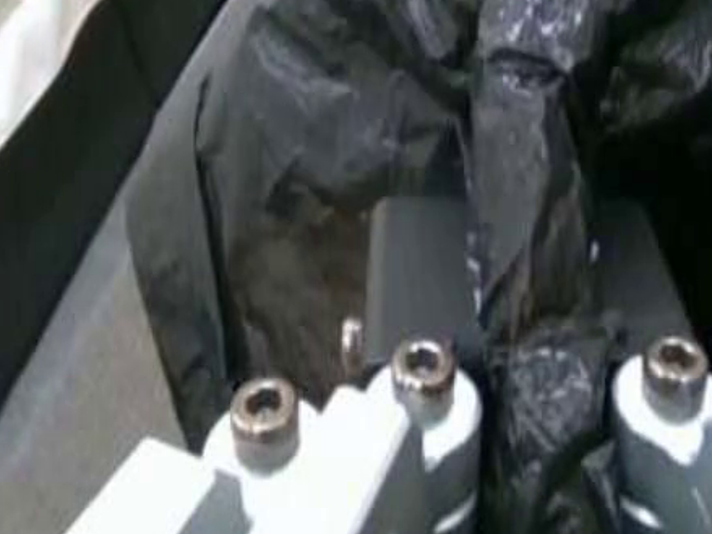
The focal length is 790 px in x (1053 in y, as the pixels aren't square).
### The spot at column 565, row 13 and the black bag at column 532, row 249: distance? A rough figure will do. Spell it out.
Three centimetres

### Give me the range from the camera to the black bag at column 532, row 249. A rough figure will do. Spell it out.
Ten centimetres

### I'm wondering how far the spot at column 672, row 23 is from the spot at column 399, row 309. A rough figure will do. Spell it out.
Eight centimetres

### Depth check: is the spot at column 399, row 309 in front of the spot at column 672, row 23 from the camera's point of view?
Yes

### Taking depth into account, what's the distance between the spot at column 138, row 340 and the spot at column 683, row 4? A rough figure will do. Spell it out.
Forty-seven centimetres

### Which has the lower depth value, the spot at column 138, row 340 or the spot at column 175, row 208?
The spot at column 175, row 208

